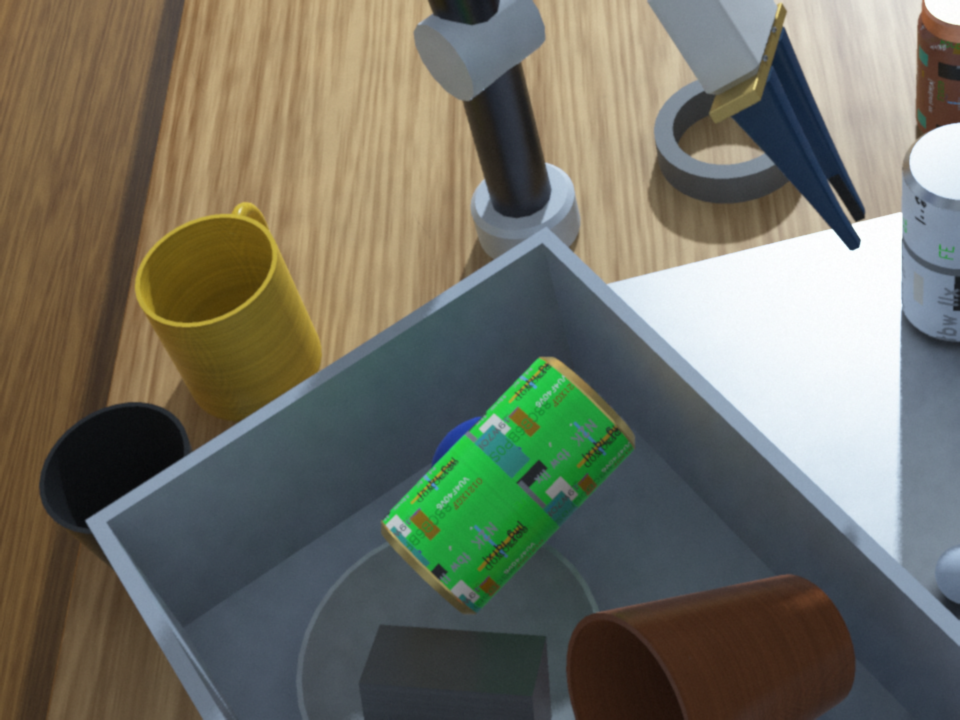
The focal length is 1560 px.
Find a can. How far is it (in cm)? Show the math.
Position in the image: (508, 485)
Edges: (420, 575), (596, 394)
Size in the image = √((596 − 420)² + (575 − 394)²) = 252 px
True size ≈ 12.1 cm
Depth = focal length × true size ÷ size in the image = 1560 × 12.1 ÷ 252 = 74.9 cm
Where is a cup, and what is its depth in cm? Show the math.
Position in the image: (714, 656)
Edges: (568, 647), (852, 647)
Size in the image = 852 − 568 = 284 px
True size ≈ 12.5 cm
Depth = focal length × true size ÷ size in the image = 1560 × 12.5 ÷ 284 = 68.7 cm
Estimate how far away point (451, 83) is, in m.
0.926
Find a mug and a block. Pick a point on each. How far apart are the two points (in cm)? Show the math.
Mug: pixel (241, 340), depth ≈ 94.7 cm
Block: pixel (455, 675), depth ≈ 75.3 cm
Difference in the image plane ≈ 21.1 cm
Depth difference = 94.7 − 75.3 = 19.4 cm
Distance = √(difference in the image plane² + depth difference²) = √(21.1² + 19.4²) = 28.7 cm
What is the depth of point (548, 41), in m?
1.171
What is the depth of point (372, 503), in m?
0.939
